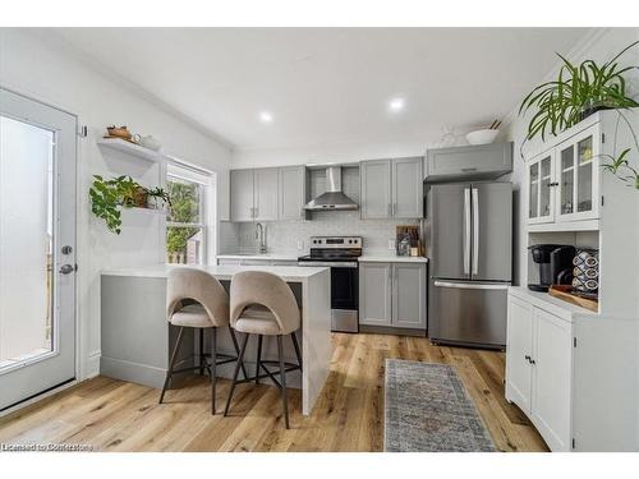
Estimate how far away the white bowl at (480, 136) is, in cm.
325.1
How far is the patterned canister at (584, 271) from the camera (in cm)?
165.0
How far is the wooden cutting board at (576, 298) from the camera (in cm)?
156.3
